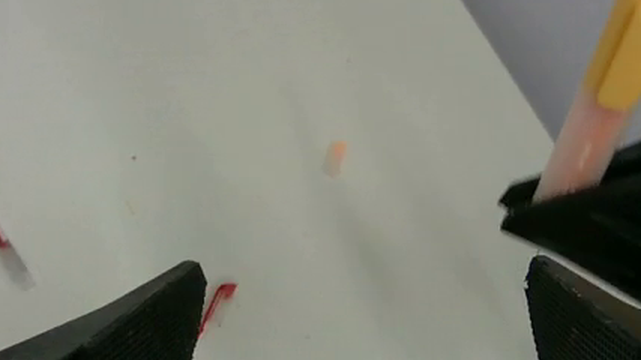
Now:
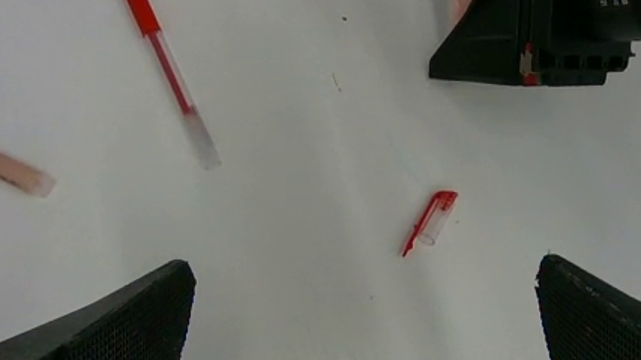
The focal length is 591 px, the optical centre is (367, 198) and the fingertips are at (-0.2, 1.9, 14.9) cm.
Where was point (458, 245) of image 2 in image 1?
[241, 327]
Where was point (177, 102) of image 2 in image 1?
out of view
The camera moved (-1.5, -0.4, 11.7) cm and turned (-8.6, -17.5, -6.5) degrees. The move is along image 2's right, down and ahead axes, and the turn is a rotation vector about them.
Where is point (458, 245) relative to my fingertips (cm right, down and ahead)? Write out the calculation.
In image 1: (241, 327)
Lens distortion: small
With the camera's turn undone = (241, 327) rotated by (8.6, 17.5, 6.5) degrees = (416, 230)
Shift in x = 416 - 458 = -42 px
Pixels from centre = 416 - 367 = 49 px
Depth = (focal length * move right - pixels from centre * move ahead) / shift = (591 * (-1.5) - 49 * 11.7) / (-42) = (-886.5 - 573.3) / (-42) = -1459.8 / (-42) = 34.8 cm
Right of the camera = (x - centre x) * depth / focal length = (458 - 367) * 34.8 / 591 = 5.4 cm
Down from the camera = (y - centre y) * depth / focal length = (245 - 198) * 34.8 / 591 = 2.8 cm
Offset = (right, down, depth) - fingertips = (5.4, 2.8, 34.8) - (-0.2, 1.9, 14.9) = (5.6, 0.9, 19.9) cm
Between the fingers? no
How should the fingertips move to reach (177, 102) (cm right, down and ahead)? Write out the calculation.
In image 1: out of view, so can't triangulate
Depth ~ 31.4 cm
Right of the camera = (x - centre x) * depth / focal length = (177 - 367) * 31.4 / 591 = -10.1 cm
Down from the camera = (y - centre y) * depth / focal length = (102 - 198) * 31.4 / 591 = -5.1 cm
Offset = (right, down, depth) - fingertips = (-10.1, -5.1, 31.4) - (-0.2, 1.9, 14.9) = (-9.9, -7.0, 16.5) cm
Between the fingers? no
